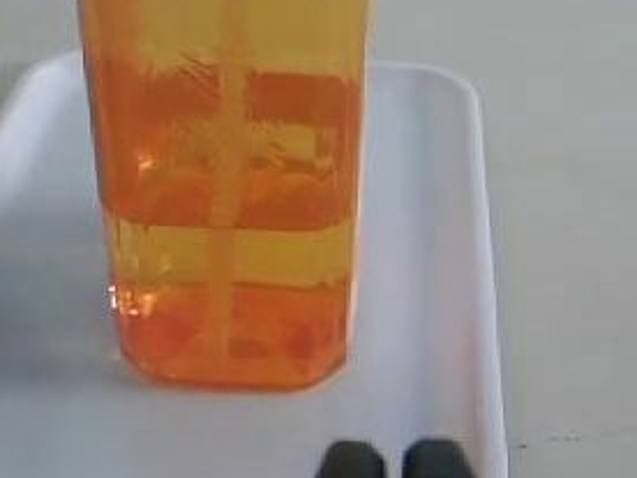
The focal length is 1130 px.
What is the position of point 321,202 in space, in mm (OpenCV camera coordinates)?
(1, -11, 324)

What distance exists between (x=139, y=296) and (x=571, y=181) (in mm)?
196

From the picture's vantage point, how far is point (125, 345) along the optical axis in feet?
1.22

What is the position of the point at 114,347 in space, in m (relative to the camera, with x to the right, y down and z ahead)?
(-0.067, 0.036, 0.386)

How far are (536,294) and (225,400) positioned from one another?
11.8cm

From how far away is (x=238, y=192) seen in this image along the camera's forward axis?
320 millimetres

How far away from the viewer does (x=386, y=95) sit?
0.51 meters

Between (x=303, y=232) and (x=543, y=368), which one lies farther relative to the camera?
(x=543, y=368)

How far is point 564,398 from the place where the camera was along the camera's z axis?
36.4cm

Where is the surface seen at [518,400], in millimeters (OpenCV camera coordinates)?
(64, 52, 364)

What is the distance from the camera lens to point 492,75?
1.728ft

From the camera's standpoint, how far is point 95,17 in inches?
11.38

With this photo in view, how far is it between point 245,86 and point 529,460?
14.4cm

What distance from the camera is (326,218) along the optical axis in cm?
32.8

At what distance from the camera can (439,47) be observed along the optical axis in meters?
0.55

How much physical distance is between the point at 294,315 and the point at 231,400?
37 mm

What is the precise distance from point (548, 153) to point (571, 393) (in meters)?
0.14

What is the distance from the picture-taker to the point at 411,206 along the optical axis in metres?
0.45

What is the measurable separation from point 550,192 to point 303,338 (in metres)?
0.15
